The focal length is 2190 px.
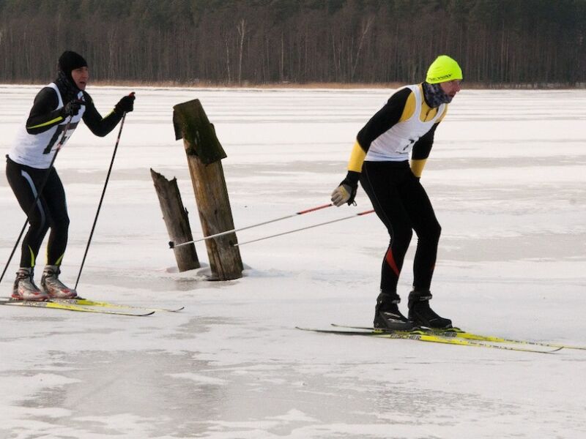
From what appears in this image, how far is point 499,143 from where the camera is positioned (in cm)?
4014

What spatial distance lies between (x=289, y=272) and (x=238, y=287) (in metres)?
1.10

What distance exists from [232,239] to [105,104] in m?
57.9

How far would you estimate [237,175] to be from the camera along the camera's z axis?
28263 millimetres

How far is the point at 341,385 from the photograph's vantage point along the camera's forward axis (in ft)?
29.2

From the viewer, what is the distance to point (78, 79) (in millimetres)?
12401

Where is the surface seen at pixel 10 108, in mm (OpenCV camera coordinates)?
(-8907, -3501, 68896)

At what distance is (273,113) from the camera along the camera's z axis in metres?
65.9

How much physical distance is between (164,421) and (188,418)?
0.43ft

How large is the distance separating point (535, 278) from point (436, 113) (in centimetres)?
394

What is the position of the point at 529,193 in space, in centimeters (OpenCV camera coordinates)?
(266, -29, 2459)

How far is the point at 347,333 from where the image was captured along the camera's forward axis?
1110cm

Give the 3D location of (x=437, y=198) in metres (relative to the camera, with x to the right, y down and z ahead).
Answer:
(1.56, -0.23, 23.57)

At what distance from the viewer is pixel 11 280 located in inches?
566

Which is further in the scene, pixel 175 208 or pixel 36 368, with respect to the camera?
pixel 175 208

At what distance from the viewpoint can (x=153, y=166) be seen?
3087 cm

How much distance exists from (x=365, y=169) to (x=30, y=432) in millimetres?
3955

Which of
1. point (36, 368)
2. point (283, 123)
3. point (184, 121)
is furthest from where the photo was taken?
point (283, 123)

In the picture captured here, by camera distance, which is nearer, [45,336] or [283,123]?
[45,336]

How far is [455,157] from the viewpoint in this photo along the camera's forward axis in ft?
112

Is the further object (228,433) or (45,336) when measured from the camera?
(45,336)

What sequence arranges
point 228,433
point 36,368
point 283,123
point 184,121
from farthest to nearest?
point 283,123 → point 184,121 → point 36,368 → point 228,433

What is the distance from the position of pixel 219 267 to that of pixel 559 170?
52.0 feet
